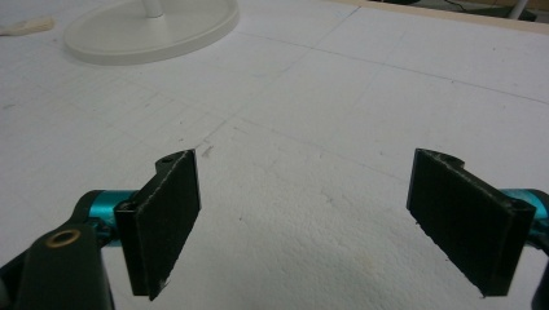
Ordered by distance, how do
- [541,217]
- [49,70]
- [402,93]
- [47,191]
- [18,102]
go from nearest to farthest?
[541,217] → [47,191] → [402,93] → [18,102] → [49,70]

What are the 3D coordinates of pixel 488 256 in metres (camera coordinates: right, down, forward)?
(0.052, 0.025, 0.068)

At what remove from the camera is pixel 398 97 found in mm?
212

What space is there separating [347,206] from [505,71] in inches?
7.58

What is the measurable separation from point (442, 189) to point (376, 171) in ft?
0.266

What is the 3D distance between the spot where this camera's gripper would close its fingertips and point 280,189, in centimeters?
4.9

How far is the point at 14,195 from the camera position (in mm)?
170

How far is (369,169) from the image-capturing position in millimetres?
164

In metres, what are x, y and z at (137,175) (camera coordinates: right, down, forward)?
(-0.085, 0.013, 0.175)

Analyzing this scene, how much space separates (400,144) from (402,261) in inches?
3.09

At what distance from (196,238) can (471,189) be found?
0.119m

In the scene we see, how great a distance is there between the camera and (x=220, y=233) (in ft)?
0.468

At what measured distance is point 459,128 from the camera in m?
0.183

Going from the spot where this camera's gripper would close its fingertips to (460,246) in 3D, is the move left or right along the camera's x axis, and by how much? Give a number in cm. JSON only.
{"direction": "right", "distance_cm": 4.2}

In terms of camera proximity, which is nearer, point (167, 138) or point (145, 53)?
point (167, 138)

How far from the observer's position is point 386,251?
0.129 m

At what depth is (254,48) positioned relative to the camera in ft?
0.948

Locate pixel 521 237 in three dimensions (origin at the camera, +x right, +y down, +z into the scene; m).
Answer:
(0.056, 0.019, 0.063)

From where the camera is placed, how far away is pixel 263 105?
8.56 inches

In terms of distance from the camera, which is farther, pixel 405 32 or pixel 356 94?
pixel 405 32

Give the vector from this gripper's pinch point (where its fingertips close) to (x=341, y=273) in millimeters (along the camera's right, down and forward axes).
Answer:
(21, 46, 11)

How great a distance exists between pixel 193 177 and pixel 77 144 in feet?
0.512

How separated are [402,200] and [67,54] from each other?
14.39 inches

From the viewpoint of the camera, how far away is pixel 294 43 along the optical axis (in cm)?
29.0

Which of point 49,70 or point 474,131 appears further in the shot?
point 49,70

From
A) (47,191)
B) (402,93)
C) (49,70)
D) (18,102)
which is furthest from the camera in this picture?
(49,70)

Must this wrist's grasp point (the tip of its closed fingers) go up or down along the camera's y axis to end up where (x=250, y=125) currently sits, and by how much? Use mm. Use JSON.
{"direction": "up", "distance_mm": 27}
